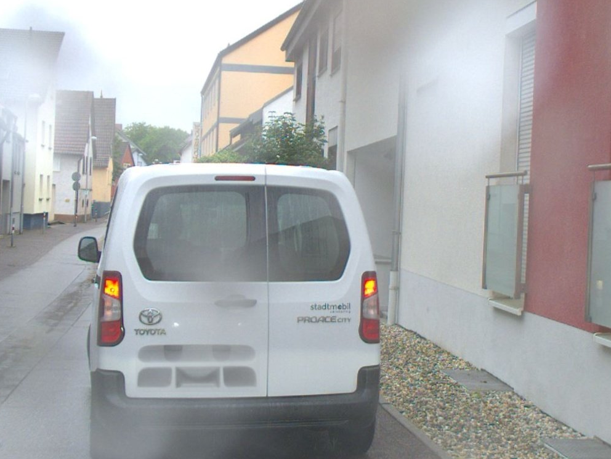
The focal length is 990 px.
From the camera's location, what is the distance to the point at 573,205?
7639 mm

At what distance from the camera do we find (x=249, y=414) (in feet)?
18.5

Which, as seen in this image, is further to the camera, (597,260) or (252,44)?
(252,44)

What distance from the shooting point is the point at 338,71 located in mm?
21447

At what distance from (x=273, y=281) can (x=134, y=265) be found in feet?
2.63

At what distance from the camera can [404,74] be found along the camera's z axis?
45.4 feet

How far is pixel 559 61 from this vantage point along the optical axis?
26.3 feet

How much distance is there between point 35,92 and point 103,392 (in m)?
49.1

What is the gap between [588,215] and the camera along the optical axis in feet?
24.1

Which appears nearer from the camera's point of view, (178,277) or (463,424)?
(178,277)

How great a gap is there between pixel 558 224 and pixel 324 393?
9.88 ft

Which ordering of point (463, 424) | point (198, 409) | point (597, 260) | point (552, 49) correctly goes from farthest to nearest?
point (552, 49) → point (463, 424) → point (597, 260) → point (198, 409)

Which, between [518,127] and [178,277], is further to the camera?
[518,127]

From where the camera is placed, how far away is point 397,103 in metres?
14.7

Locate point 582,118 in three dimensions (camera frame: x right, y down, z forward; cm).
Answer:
(209, -80, 752)

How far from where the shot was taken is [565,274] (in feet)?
25.6

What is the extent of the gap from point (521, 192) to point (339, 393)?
127 inches

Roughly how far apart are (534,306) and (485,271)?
1531 millimetres

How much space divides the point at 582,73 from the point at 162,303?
379 centimetres

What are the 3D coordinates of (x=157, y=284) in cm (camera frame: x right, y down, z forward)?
(-84, 30, 567)

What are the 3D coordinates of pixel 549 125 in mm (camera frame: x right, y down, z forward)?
(2019, -817, 8214)

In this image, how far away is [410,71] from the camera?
13822 millimetres

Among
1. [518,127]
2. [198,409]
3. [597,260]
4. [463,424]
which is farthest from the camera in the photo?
[518,127]
